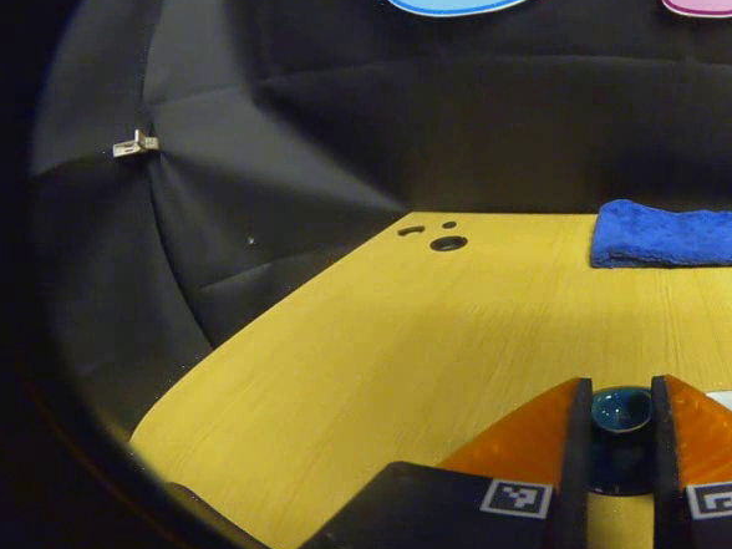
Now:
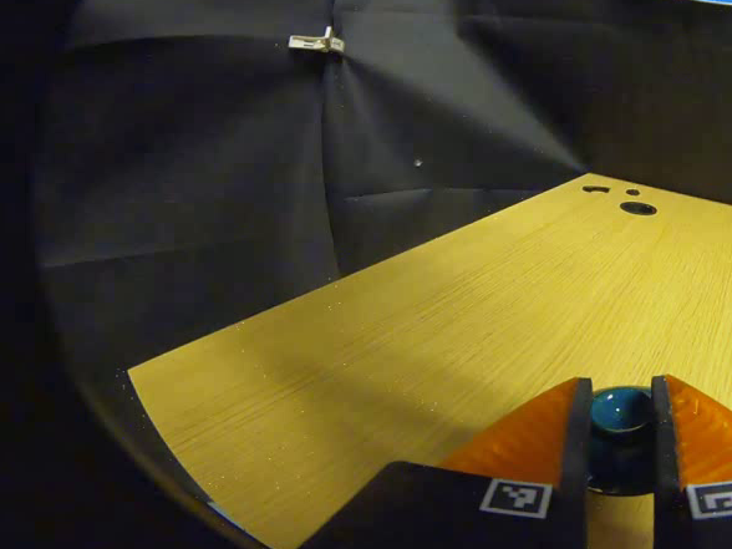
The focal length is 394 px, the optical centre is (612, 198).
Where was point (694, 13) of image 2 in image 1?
[454, 29]
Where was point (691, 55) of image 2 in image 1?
[460, 73]
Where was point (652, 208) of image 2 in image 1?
[463, 240]
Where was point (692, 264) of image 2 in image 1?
[489, 298]
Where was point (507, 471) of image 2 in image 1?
on the gripper
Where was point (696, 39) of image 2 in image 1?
[461, 55]
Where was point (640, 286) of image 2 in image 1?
[426, 337]
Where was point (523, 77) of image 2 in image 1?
[318, 132]
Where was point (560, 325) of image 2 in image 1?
[345, 394]
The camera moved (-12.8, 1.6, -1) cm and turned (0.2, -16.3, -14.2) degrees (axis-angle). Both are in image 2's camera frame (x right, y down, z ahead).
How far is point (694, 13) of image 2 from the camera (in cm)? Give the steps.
In image 1: (454, 29)
Lens distortion: too large to triangulate
Depth ~ 50.9 cm
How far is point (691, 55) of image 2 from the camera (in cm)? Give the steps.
In image 1: (460, 73)
Lens distortion: too large to triangulate
Depth ~ 54.3 cm
